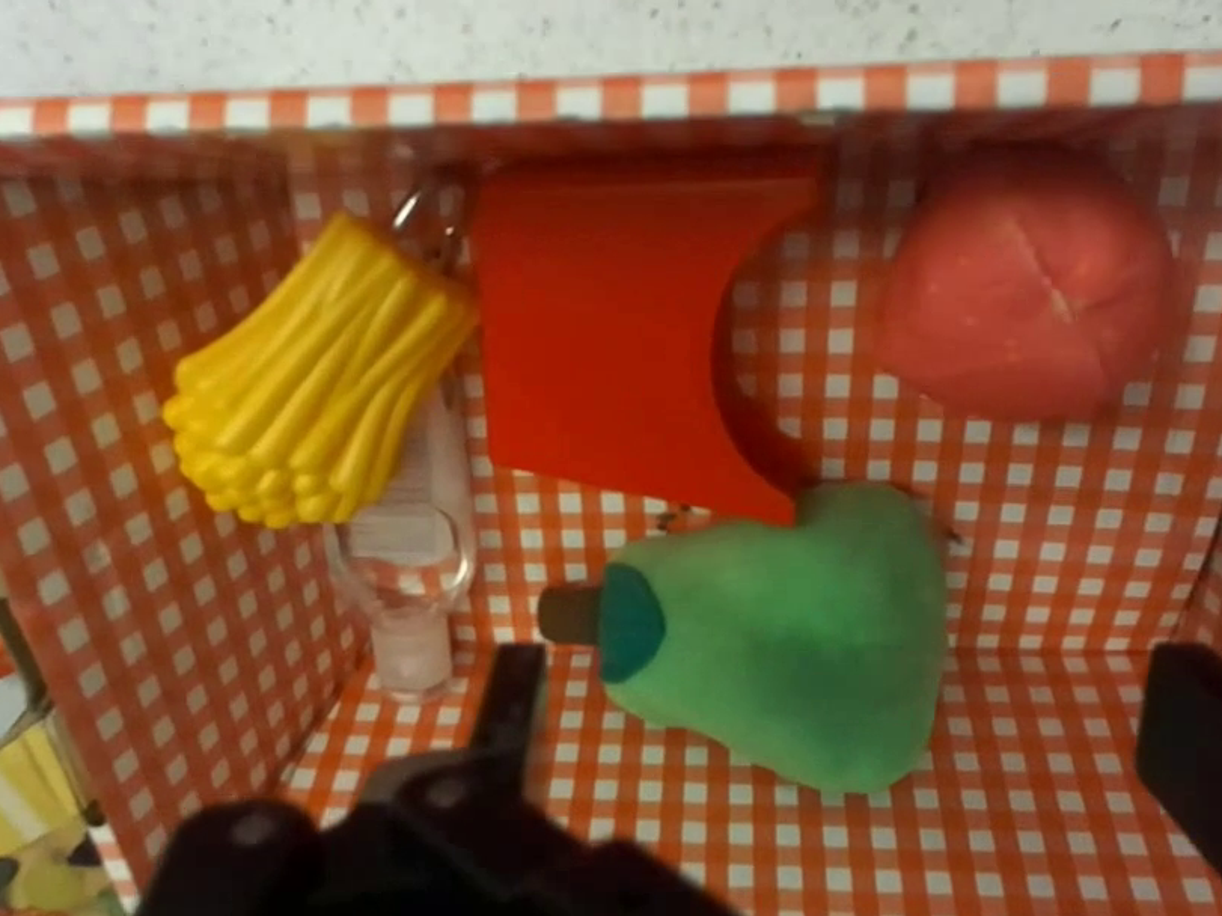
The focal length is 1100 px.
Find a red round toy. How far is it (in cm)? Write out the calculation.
Position in the image: (1032, 285)
Endpoints: (980, 415), (1087, 156)
Size in the image = √((1087 - 980)² + (415 - 156)²) = 280 px
Physical size ≈ 4.8 cm
Distance from the camera = focal length × physical size / size in the image = 1100 × 4.8 / 280 = 18.9 cm
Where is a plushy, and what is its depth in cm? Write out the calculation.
Position in the image: (776, 635)
Endpoints: (622, 707), (947, 609)
Size in the image = √((947 - 622)² + (707 - 609)²) = 339 px
Physical size ≈ 7.7 cm
Distance from the camera = focal length × physical size / size in the image = 1100 × 7.7 / 339 = 25.0 cm
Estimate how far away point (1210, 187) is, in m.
0.224
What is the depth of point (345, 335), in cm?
21.2
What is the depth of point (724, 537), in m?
0.242
